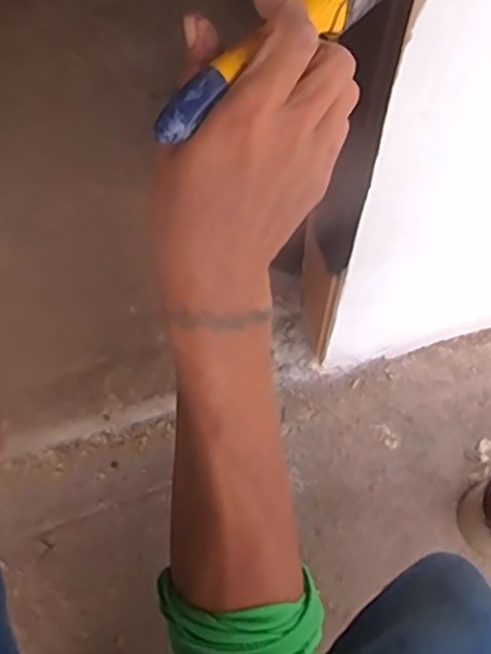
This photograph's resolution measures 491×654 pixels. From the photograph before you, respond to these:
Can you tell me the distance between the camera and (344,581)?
85.6cm

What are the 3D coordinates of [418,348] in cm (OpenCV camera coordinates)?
(27.1, 3.3, 97.2)

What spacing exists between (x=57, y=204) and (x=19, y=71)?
0.326 meters

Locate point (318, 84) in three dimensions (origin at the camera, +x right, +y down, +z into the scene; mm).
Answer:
(33, -111, 277)

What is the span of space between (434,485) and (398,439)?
7.9 centimetres

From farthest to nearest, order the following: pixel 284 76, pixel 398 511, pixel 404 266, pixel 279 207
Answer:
pixel 404 266, pixel 398 511, pixel 279 207, pixel 284 76

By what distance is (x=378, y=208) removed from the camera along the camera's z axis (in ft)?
3.280

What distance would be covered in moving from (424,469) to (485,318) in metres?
0.267

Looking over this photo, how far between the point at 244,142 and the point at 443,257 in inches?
30.80

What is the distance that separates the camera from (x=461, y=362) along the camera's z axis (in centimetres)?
96.9

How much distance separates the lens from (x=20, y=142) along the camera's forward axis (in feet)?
3.500

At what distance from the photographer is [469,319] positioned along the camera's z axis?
98.5 cm

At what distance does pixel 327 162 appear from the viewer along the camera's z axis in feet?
0.993

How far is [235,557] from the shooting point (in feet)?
1.071

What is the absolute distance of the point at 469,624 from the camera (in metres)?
0.575

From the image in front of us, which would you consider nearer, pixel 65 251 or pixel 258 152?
pixel 258 152

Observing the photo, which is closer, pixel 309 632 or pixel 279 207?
pixel 279 207

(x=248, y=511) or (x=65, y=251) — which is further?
(x=65, y=251)

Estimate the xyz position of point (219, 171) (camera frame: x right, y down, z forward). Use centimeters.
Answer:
(-1.1, -6.9, 27.6)

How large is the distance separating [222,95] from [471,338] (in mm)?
811

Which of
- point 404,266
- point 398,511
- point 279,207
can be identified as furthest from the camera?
point 404,266

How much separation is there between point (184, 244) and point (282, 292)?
0.672 m

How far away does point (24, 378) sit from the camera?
2.922 feet
